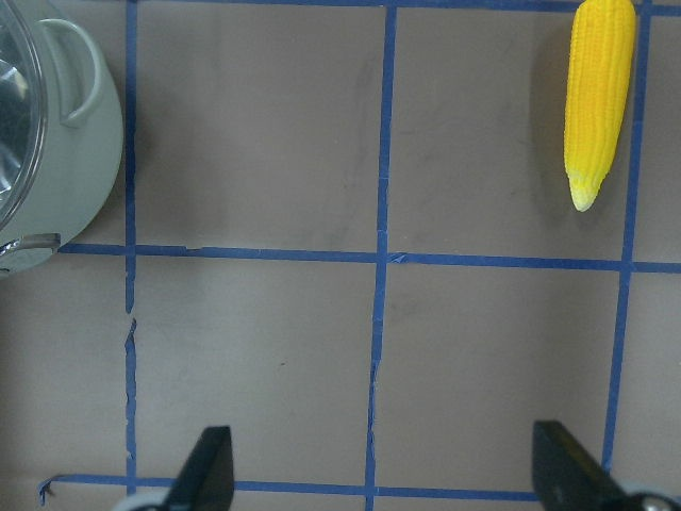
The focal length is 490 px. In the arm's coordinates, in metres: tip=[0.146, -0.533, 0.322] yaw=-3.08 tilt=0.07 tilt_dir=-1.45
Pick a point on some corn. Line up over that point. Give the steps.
Corn: at (603, 26)
Going straight down, the gripper lands at: (359, 304)
Error right in the picture: about 0.210 m
Error up in the picture: about 0.239 m
Picture right, in the arm's axes = (cos(yaw), sin(yaw)) = (cos(-3.08), sin(-3.08)) = (-0.998, -0.062)
Picture up, in the arm's axes = (-sin(yaw), cos(yaw)) = (0.062, -0.998)
Move = error right * picture right + error up * picture up = 0.210 * (-0.998, -0.062) + 0.239 * (0.062, -0.998) = (-0.195, -0.252) m
New position = tip + move = (0.146, -0.533) + (-0.195, -0.252) = (-0.049, -0.785) m
Distance to move = sqrt((-0.195)^2 + (-0.252)^2) = 0.319 m
Already lined up (within 0.02 m)? 0.319 >= 0.02, so no
